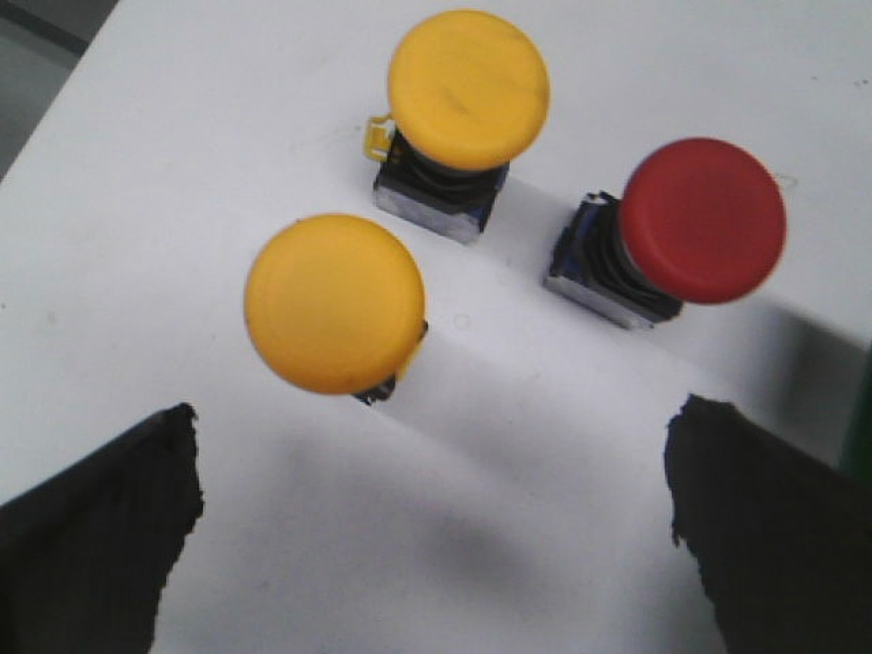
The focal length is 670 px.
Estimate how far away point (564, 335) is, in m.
0.220
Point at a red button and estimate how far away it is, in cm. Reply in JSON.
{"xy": [703, 221], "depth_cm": 15.2}
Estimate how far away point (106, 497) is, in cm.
7.9
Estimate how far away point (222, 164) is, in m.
0.220
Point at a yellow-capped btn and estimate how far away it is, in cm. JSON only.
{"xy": [468, 75], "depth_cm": 15.3}
